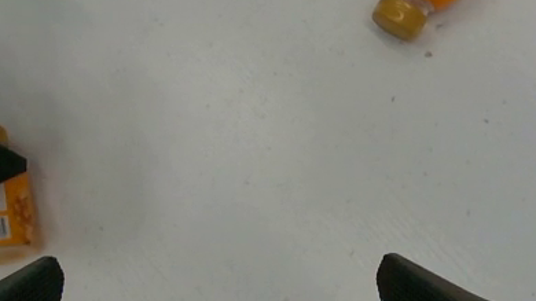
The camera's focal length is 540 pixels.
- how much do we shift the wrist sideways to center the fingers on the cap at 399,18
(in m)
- That's 0.136 m right.
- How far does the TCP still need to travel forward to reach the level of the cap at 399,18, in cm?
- Close to 28.7 cm.
